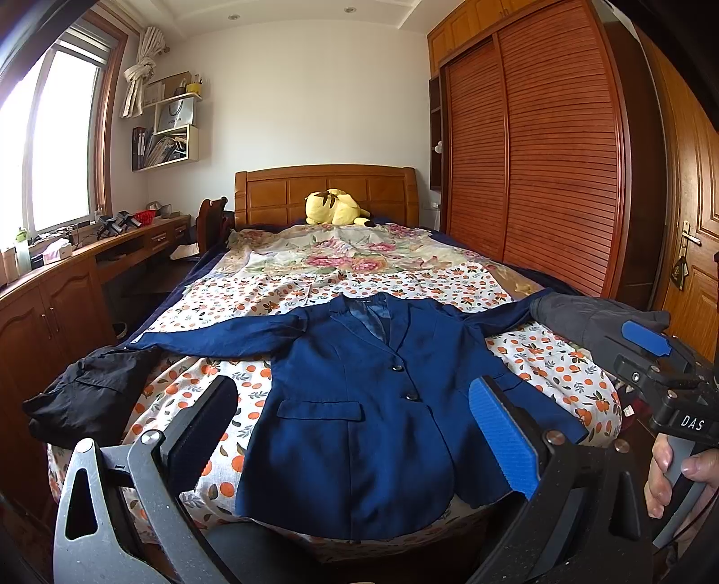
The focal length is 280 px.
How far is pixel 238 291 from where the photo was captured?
2.931 feet

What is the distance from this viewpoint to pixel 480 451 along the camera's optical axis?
28.7 cm

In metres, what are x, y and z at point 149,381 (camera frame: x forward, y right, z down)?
(0.426, -0.402, 0.156)

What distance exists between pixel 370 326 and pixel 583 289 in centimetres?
82.5

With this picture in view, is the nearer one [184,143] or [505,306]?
[505,306]

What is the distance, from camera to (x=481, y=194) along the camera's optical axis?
1402 millimetres

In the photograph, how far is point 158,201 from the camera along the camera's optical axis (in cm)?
159.2

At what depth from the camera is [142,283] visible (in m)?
1.165

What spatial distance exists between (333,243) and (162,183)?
1.403m

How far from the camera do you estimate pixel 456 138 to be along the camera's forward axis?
5.037 ft

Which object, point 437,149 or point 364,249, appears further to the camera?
point 437,149

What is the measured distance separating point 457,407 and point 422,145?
2.126 meters

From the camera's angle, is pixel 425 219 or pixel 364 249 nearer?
pixel 364 249

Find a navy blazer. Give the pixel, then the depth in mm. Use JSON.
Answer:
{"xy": [360, 431], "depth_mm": 351}

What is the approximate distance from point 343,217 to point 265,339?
56.14 inches

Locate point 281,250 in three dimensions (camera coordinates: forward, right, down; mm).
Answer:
(1431, -382, -277)

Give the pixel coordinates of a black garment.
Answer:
[86,395]

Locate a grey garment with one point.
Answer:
(593, 319)

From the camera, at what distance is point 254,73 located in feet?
4.643

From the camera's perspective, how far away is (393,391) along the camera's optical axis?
437mm

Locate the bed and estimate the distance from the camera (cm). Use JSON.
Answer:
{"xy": [288, 287], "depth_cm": 88.3}
